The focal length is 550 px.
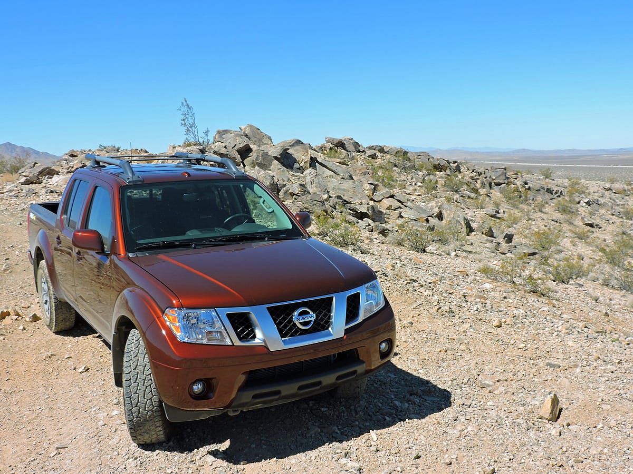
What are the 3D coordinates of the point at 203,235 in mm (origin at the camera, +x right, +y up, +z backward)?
(-892, 10, -4340)

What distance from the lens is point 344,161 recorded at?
2173cm

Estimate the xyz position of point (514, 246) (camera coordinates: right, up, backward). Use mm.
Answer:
(4768, -235, -13188)

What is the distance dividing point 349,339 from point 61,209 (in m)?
3.54

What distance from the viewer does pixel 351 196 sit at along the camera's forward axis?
15.1 m

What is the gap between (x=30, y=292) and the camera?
24.4 feet

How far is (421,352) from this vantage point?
219 inches

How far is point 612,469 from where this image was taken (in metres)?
3.54

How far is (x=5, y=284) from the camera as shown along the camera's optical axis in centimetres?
780

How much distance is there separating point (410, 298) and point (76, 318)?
3941 mm

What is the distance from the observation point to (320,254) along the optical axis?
4.15 m

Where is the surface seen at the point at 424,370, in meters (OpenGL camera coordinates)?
(1.02, -1.25, -5.14)

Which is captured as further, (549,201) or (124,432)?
(549,201)

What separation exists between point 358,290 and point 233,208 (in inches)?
63.3

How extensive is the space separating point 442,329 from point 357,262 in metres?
2.38

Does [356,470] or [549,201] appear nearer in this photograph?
[356,470]

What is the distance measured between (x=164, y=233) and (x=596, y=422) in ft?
11.9

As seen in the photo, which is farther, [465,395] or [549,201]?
[549,201]

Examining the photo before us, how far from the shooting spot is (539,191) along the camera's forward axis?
23.9m

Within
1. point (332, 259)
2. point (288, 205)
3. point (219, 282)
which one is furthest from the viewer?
point (288, 205)

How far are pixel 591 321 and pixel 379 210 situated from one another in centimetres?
716

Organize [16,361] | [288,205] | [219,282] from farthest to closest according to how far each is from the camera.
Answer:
[288,205]
[16,361]
[219,282]

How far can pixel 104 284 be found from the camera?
13.7ft
